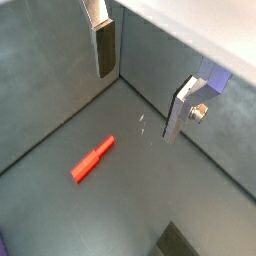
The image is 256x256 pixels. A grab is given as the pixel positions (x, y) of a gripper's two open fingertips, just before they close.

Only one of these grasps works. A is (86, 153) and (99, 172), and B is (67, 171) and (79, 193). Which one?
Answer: A

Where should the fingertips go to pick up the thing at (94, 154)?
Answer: [[89, 151], [101, 167]]

